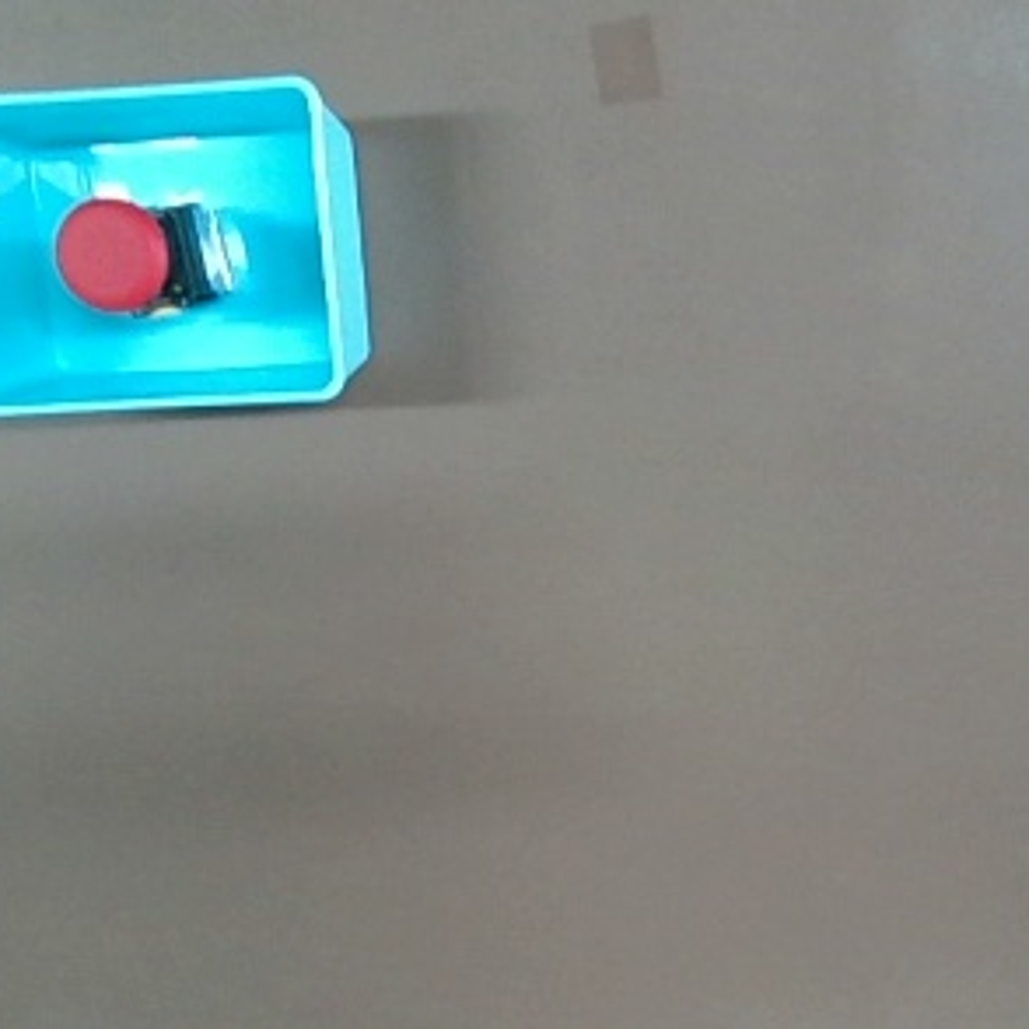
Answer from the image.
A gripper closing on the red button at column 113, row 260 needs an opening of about 3.7 cm.
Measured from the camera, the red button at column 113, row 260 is 45.7 cm away.
